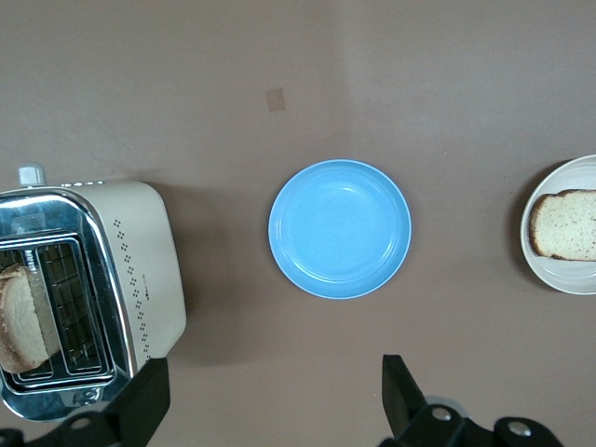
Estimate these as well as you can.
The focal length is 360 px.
Q1. If the hand sits mid-frame, which side of it, right or left, has more room to spare because of the toaster?
A1. Right.

Q2. To slip past the toaster without contact, should the gripper travel along the left or right part of the frame?
A2. Right.

